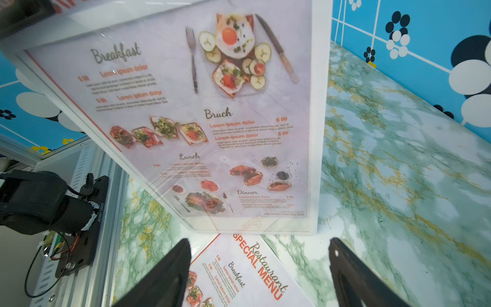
For the TCP to reach the menu at (188, 82), what translation is needed in the TCP frame? -> left: 2 in, up: 3 in, forward: 3 in
